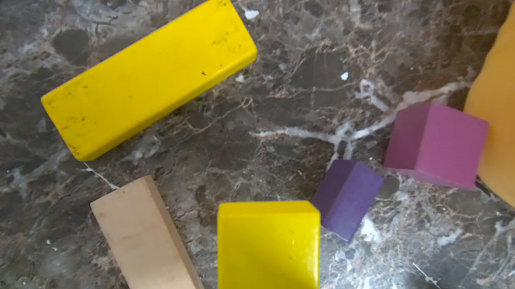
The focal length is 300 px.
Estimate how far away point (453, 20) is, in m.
0.16
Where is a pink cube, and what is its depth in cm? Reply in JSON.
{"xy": [436, 145], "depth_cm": 13.0}
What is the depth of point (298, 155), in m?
0.15
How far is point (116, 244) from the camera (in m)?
0.13
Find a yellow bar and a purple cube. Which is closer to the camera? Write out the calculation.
Yellow bar: at (268, 259), depth ≈ 8.4 cm
Purple cube: at (348, 198), depth ≈ 12.4 cm
Depths: 8.4 < 12.4
Closer: yellow bar
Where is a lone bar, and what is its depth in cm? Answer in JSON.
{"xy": [148, 78], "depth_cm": 12.8}
